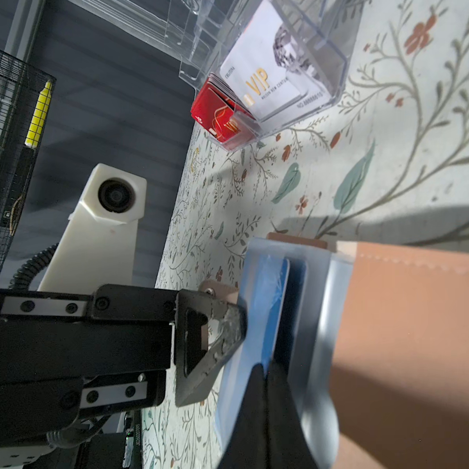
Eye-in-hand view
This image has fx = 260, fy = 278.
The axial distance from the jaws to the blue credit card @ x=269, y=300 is 0.026 m.
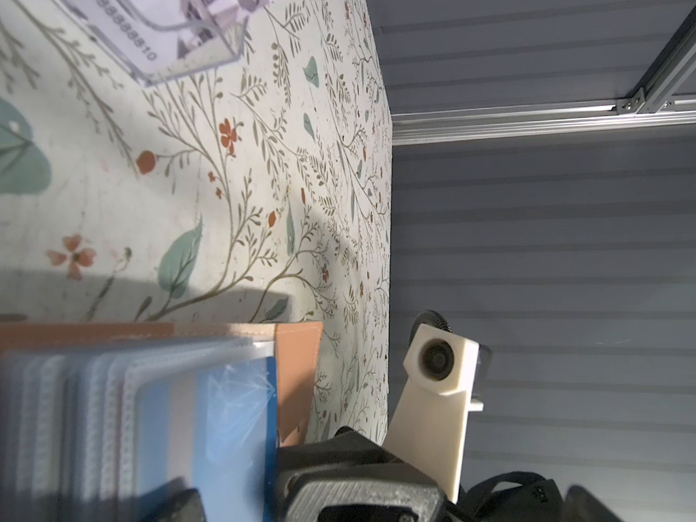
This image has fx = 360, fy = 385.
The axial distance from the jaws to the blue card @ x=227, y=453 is 0.019 m.
